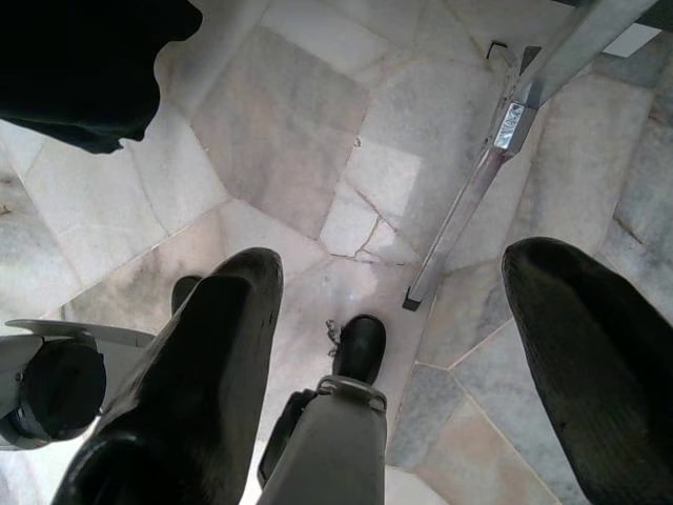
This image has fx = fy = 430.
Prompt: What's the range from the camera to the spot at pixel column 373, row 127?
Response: About 0.661 meters

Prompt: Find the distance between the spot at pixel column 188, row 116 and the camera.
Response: About 0.698 meters

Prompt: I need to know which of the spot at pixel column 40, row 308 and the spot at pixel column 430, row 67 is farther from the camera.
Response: The spot at pixel column 40, row 308

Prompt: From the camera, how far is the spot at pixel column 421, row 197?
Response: About 0.652 meters

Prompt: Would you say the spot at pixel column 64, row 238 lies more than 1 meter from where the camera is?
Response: Nope

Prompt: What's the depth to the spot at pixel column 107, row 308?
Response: About 0.722 meters

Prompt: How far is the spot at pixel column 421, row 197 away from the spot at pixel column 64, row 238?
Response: About 0.604 meters

